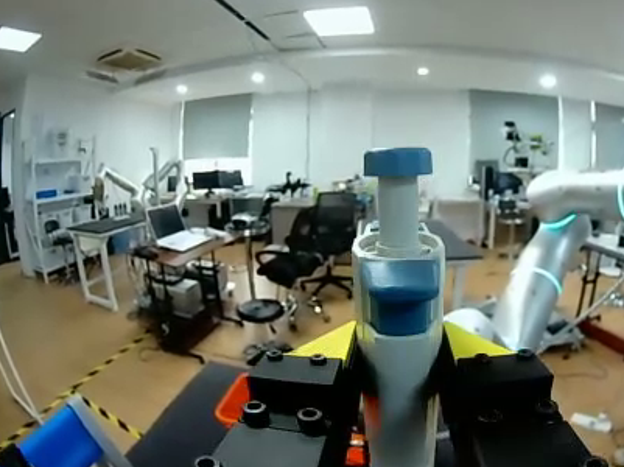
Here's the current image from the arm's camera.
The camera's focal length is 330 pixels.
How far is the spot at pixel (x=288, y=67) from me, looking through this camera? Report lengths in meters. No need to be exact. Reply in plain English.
Estimated at 3.9 meters.
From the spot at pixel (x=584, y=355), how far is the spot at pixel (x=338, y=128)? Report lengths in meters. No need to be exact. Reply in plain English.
The distance is about 4.5 meters.
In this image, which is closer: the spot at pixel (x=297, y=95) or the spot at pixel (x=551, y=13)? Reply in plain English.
The spot at pixel (x=551, y=13) is nearer.
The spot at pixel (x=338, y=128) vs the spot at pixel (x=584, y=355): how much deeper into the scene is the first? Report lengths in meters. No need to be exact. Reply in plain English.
Looks like 3.4 meters.
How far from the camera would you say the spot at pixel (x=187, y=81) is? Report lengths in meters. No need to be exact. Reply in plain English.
I'd estimate 4.3 meters.
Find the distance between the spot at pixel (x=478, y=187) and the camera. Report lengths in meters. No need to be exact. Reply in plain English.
The spot at pixel (x=478, y=187) sits about 4.7 meters away.
